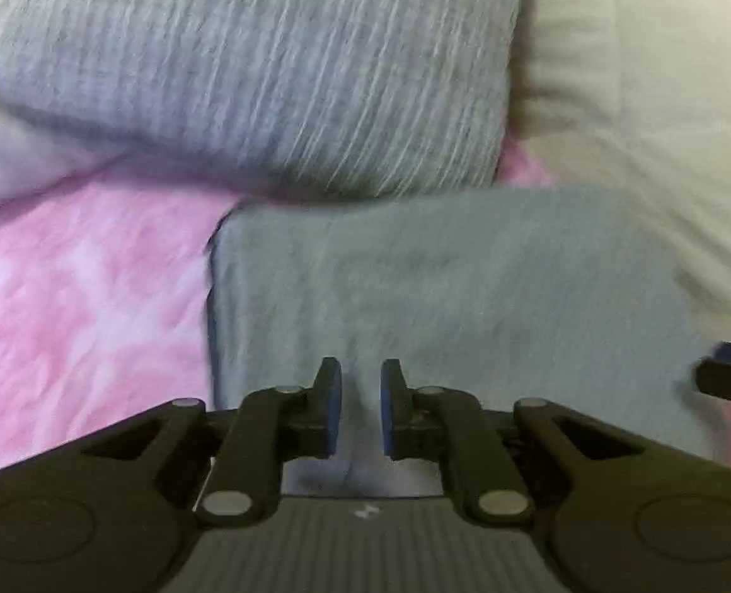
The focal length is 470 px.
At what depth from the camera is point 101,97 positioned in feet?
0.79

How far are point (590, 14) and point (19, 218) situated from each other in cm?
49.6

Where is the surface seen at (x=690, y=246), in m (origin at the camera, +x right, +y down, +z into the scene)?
(0.254, -0.033, 0.304)

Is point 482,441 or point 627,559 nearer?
point 627,559

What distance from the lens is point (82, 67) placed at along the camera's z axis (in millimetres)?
226

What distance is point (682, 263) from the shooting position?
0.31 metres

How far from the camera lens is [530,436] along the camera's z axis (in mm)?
85

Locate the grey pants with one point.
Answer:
(442, 284)

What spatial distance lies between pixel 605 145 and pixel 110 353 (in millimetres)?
401

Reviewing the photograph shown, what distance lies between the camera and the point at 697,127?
0.904 ft

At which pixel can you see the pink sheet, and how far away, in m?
(33, 328), 0.258 m

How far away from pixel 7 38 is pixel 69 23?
62mm

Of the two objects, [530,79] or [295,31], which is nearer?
[295,31]

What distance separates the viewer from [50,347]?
256 mm

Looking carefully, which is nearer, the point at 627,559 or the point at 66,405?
the point at 627,559

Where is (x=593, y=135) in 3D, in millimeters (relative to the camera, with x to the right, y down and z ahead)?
(194, -133, 349)

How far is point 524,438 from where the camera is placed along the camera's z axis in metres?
0.09

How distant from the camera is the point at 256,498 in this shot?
64 millimetres

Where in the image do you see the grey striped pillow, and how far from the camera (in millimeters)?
(278, 33), 235 millimeters

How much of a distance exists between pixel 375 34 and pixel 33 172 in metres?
0.26
